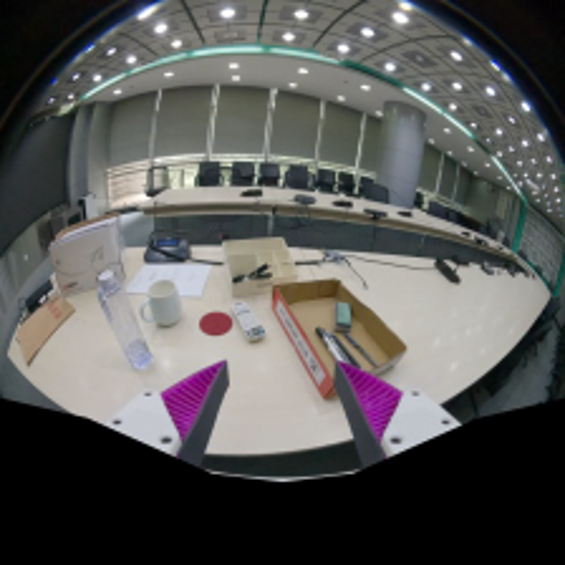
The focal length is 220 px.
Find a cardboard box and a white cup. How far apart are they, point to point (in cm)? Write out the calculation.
Cardboard box: at (243, 256), depth ≈ 72.2 cm
White cup: at (162, 298), depth ≈ 47.5 cm
Difference in the image plane ≈ 20.3 cm
Depth difference = 72.2 - 47.5 = 24.7 cm
Distance = √(difference in the image plane² + depth difference²) = √(20.3² + 24.7²) = 32.0 cm
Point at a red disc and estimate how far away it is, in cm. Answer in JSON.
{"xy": [215, 321], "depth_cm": 57.1}
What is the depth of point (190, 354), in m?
0.466
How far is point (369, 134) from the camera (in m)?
5.167
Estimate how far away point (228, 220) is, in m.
2.063
